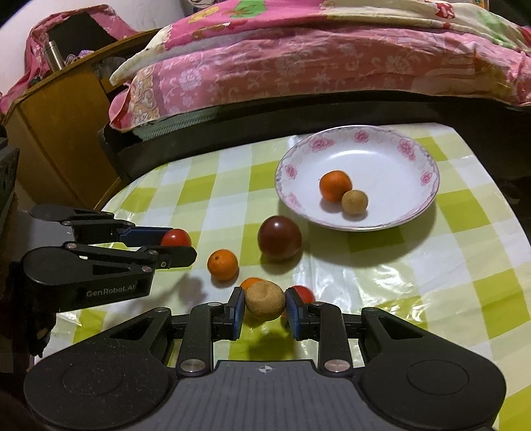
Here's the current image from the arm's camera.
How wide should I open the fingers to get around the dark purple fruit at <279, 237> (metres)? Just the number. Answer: 0.042
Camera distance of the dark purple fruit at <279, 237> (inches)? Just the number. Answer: 8.8
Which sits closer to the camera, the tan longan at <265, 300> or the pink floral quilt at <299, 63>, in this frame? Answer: tan longan
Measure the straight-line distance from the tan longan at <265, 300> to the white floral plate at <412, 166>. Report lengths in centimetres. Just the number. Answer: 24.0
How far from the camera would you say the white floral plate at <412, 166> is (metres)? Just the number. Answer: 0.250
